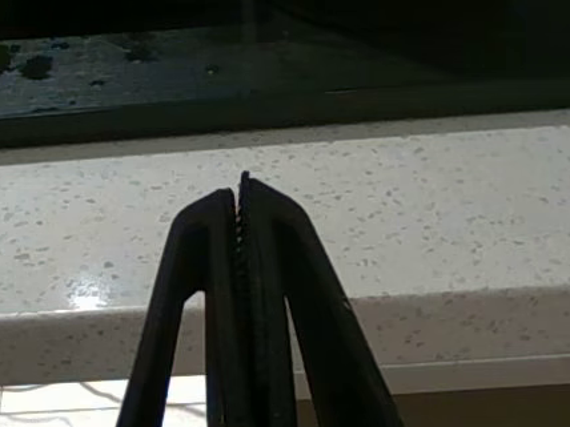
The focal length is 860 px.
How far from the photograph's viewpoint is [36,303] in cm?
28.5

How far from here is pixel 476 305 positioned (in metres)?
0.305

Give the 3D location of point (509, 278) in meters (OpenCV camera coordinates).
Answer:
(0.075, 0.023, 0.306)

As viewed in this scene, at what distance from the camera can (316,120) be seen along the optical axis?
1.216 ft

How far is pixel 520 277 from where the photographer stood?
30.7 centimetres

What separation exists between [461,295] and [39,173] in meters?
0.168

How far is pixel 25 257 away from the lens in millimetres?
301

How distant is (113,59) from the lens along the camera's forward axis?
410 mm

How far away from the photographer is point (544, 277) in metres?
0.307

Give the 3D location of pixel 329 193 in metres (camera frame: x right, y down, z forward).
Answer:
(0.016, -0.007, 0.333)

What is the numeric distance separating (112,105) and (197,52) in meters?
0.056

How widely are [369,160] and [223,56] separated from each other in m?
0.100

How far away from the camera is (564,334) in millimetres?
318

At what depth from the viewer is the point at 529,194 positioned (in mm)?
338

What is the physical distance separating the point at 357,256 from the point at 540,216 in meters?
0.072

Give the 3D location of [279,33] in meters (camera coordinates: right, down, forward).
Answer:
(-0.004, -0.086, 0.422)
